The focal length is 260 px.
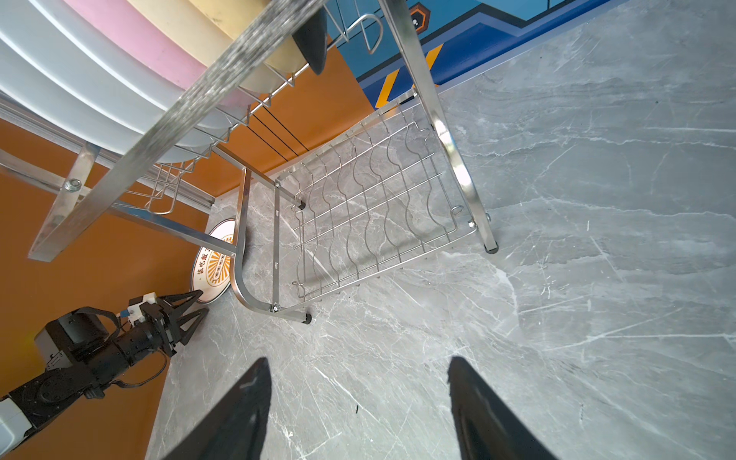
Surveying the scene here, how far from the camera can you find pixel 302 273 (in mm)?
494

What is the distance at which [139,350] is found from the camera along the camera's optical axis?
0.458m

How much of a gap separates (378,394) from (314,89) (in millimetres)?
516

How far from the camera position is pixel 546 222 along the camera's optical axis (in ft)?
1.034

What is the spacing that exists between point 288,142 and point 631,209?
0.623m

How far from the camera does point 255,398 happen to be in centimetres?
8.1

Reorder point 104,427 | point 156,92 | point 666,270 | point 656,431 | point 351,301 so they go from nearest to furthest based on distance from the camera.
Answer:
point 156,92 < point 656,431 < point 666,270 < point 351,301 < point 104,427

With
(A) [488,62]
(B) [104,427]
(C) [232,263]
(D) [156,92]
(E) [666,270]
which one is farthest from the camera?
(B) [104,427]

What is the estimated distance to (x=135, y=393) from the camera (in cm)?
57.9

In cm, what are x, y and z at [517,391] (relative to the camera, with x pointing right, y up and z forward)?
(16.7, -16.6, 27.2)

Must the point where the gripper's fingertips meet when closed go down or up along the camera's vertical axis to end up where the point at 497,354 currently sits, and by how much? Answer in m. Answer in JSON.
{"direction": "down", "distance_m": 0.089}

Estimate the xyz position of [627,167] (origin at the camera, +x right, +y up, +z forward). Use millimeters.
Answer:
(307, 59, 295)

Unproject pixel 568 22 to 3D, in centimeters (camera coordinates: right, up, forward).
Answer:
(32.7, 29.1, 40.1)

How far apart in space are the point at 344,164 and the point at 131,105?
41.1 centimetres

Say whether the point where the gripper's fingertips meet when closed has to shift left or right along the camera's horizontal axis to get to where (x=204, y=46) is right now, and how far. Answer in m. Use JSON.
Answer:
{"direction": "left", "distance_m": 0.079}

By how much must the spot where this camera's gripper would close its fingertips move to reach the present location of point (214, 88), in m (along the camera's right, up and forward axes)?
(-0.065, 0.108, 0.024)

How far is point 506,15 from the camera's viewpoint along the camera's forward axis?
42.0 cm

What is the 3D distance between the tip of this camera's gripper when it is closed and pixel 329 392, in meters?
0.339

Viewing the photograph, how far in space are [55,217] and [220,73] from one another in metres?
0.226

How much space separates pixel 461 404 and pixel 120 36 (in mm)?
204

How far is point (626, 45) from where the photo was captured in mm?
344

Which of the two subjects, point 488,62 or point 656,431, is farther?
point 488,62

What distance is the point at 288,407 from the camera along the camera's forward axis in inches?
15.85

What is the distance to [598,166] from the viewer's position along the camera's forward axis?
309 mm

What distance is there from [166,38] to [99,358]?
1.692 ft

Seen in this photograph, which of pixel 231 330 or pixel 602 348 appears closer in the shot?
pixel 602 348

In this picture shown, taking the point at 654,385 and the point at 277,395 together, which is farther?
the point at 277,395
